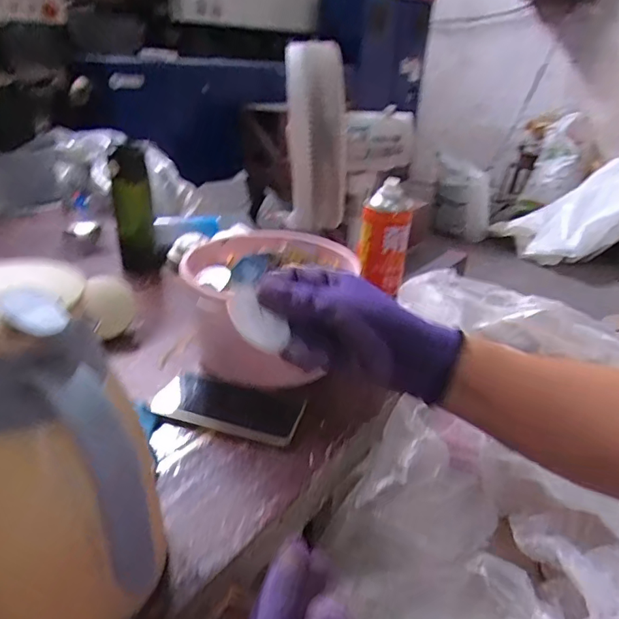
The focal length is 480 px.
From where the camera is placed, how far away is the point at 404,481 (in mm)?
503

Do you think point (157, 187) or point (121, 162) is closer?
point (121, 162)

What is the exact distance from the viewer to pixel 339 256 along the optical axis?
67.1cm

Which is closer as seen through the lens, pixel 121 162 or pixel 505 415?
pixel 505 415

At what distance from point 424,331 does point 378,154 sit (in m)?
0.751

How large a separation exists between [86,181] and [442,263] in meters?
1.965

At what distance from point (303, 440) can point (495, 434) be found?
0.729 ft

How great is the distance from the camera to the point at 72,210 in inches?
42.60

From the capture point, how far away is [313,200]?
1138 millimetres

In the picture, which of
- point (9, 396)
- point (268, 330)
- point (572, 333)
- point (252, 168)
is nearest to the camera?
point (9, 396)

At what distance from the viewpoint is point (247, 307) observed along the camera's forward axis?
0.348 m

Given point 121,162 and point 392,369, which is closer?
point 392,369

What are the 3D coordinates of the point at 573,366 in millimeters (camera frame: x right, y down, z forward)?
(201, 43, 368)

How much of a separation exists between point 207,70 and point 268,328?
2643 millimetres

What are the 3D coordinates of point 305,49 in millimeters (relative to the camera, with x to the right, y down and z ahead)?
(-8, -478, 892)

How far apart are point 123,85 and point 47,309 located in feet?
7.881

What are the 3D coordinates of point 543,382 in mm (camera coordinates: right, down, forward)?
(177, 56, 367)

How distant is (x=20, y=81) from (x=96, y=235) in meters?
1.647

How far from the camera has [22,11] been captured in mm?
1918

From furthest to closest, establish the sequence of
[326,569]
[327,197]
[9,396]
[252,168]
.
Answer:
[252,168] > [327,197] > [326,569] > [9,396]

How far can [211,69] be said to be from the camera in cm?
259.9

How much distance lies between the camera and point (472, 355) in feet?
1.171

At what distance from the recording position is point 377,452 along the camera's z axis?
58.2 cm
